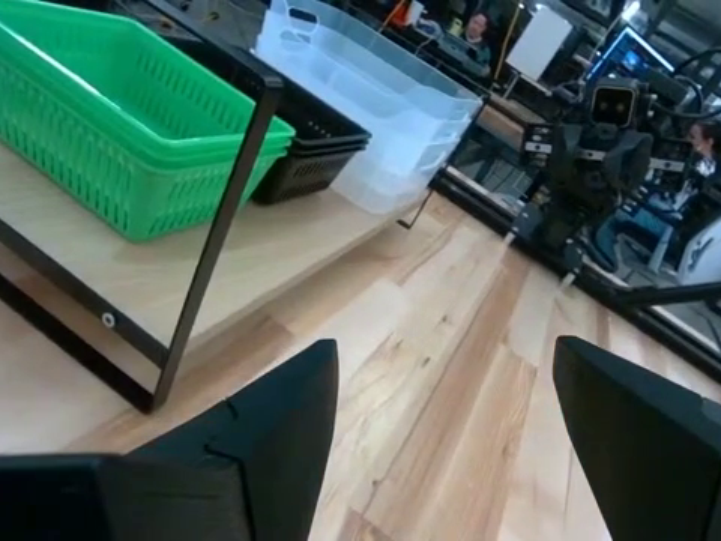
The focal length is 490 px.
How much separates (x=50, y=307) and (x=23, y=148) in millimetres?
92

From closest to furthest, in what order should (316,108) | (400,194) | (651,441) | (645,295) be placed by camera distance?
(651,441)
(316,108)
(400,194)
(645,295)

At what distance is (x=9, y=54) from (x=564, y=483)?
0.43 metres

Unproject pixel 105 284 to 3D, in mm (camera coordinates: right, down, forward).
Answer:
(-125, 7, 251)

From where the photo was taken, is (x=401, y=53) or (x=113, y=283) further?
(x=401, y=53)

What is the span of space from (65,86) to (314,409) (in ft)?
0.78

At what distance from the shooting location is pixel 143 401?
0.26 metres

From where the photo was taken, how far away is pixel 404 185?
46.3 cm

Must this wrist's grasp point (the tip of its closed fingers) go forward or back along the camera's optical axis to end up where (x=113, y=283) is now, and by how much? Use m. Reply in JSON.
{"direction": "forward", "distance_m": 0.145}

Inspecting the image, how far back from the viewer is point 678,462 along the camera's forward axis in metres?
0.06

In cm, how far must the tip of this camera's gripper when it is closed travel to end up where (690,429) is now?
5.4

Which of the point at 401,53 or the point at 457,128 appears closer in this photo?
the point at 457,128

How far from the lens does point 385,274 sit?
19.06 inches

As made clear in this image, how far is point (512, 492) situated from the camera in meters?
0.32

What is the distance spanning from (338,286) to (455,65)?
191.22 inches

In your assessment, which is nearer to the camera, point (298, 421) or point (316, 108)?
point (298, 421)

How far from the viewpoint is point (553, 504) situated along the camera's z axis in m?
0.33

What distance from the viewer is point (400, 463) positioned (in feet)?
0.99

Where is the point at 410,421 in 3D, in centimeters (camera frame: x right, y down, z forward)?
(3.6, 10.5, 33.5)

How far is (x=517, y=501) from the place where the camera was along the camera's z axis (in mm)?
316

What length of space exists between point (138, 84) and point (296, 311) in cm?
19.3

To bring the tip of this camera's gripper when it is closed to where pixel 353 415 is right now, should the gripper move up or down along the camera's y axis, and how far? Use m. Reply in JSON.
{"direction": "down", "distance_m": 0.074}

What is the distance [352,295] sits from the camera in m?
0.43

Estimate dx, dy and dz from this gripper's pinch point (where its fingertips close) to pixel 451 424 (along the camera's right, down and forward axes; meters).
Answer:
(0.047, 0.092, 0.242)

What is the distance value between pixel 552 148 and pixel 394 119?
24.0cm

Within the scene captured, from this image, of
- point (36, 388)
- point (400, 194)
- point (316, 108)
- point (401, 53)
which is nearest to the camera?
point (36, 388)

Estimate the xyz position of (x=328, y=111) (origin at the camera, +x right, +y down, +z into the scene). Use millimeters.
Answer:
(-27, -138, 429)
